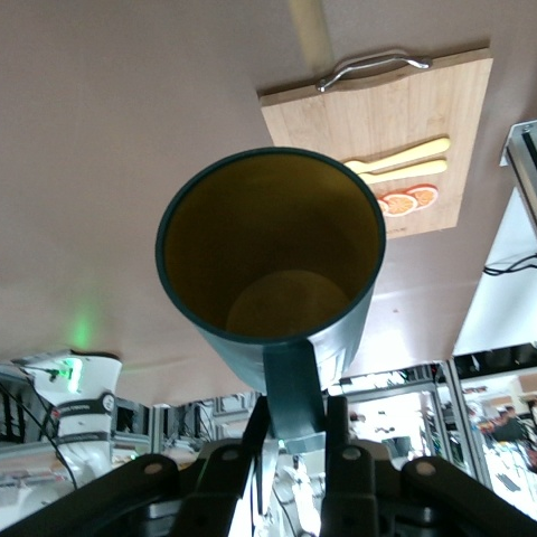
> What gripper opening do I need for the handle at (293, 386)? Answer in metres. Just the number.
0.017
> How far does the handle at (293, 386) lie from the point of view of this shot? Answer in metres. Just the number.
0.132
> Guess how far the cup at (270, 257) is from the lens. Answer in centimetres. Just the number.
21.7
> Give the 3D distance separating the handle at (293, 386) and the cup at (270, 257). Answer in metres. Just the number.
0.096
